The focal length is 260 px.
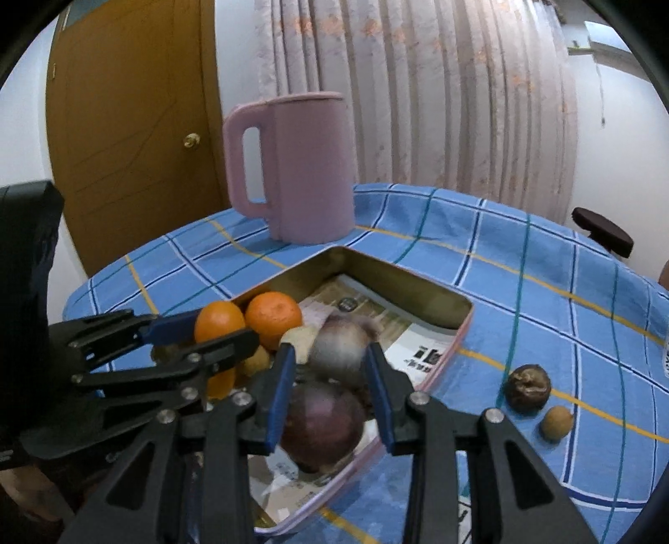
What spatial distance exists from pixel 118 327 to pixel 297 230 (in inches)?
10.71

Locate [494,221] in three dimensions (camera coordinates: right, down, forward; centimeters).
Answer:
(22.9, -8.9, 28.7)

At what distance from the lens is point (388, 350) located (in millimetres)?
195

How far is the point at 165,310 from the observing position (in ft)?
0.810

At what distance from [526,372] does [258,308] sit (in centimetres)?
20.8

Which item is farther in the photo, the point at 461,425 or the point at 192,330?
the point at 192,330

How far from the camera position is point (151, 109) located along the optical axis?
1.971 feet

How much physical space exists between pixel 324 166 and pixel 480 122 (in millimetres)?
1166

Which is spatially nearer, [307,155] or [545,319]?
[545,319]

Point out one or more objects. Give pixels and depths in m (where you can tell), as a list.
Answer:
- dark purple fruit (322,423)
- dark wrinkled fruit (528,387): 0.126 m
- round purplish-grey fruit (341,350): 0.106 m
- tray (402,278): 0.213 m
- small tan fruit (556,423)
- orange (218,320): 0.142 m

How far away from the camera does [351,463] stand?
89 mm

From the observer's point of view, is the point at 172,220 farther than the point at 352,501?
Yes

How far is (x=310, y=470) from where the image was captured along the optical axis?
12.0cm

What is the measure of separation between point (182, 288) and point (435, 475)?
0.313m

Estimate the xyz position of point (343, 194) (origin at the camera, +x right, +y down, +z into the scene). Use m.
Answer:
(0.024, -0.130, 0.345)

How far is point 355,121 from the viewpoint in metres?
0.839

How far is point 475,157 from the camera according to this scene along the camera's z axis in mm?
1018

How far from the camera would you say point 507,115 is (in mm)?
918
